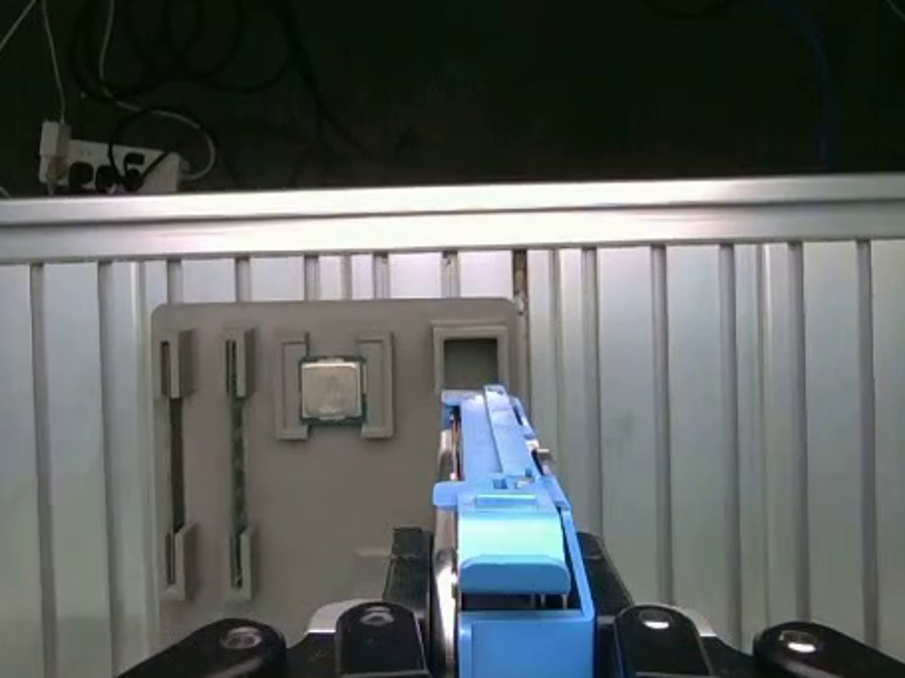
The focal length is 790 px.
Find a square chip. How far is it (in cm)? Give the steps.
Pixel: (331, 392)
Endpoints: (332, 358), (332, 422)
Apparent size = 422 - 358 = 64 px
True size ≈ 3.5 cm
Distance = focal length * true size / apparent size = 790 * 3.5 / 64 = 43.2 cm
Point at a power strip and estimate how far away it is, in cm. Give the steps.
Pixel: (102, 166)
Endpoints: (38, 156), (181, 161)
Apparent size = sqrt((181 - 38)^2 + (161 - 156)^2) = 143 px
True size ≈ 22.2 cm
Distance = focal length * true size / apparent size = 790 * 22.2 / 143 = 122.6 cm
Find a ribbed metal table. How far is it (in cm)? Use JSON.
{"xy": [804, 430], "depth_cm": 45.6}
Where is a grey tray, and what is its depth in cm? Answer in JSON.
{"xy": [205, 470], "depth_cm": 44.3}
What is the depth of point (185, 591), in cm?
42.6
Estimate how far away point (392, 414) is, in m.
0.441
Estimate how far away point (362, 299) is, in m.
0.448
